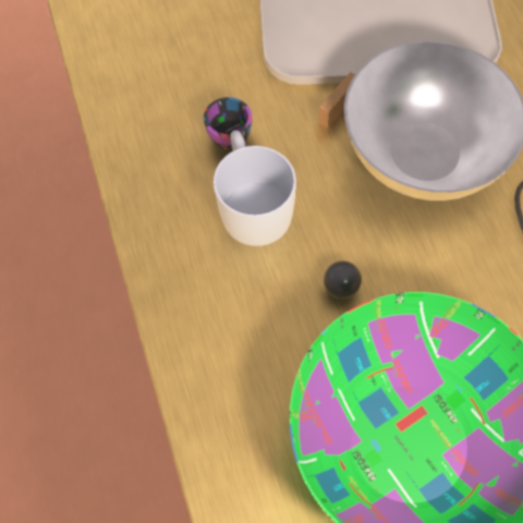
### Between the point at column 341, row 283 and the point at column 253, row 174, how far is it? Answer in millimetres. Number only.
164

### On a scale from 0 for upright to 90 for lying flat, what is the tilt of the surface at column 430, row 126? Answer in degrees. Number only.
88

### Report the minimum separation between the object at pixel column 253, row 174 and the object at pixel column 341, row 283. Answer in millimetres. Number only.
65

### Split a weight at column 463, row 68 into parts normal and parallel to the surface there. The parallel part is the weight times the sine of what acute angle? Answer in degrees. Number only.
70

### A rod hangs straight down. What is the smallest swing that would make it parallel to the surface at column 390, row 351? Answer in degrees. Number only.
40

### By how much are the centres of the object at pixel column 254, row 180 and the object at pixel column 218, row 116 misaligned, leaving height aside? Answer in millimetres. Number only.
108

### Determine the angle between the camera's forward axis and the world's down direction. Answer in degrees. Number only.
25

